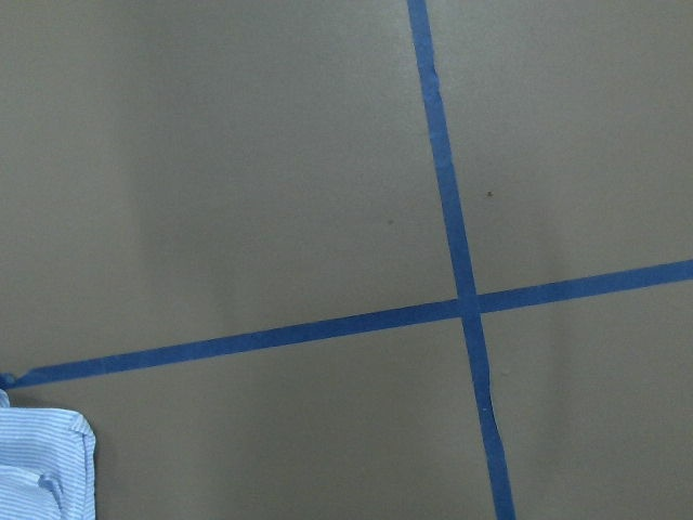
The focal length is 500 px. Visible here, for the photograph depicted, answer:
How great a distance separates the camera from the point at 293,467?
275mm

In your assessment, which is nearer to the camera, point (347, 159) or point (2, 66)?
point (347, 159)

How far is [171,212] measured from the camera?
0.289m

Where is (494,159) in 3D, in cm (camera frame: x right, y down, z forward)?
(8.0, -5.4, 27.2)

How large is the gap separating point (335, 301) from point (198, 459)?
117 millimetres

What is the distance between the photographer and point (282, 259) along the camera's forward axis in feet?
0.923

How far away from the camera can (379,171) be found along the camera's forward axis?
0.913ft

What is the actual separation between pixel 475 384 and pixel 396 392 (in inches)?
1.67

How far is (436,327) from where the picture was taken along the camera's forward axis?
0.889 feet

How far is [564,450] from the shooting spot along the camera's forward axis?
26.1 cm

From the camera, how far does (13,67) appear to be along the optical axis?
0.997 feet

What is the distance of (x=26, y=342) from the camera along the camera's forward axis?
0.294m

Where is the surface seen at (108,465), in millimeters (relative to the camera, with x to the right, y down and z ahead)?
(-137, 118, 286)

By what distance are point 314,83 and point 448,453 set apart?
216 mm

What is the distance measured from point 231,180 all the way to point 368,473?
180 millimetres

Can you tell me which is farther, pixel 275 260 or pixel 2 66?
pixel 2 66

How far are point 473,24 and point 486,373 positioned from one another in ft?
0.626

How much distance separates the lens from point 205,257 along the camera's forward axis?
28.6 cm

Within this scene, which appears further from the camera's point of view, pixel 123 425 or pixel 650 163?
pixel 123 425

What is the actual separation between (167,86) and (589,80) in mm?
237

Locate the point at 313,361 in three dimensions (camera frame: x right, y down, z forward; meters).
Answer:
(-0.019, 0.057, 0.277)
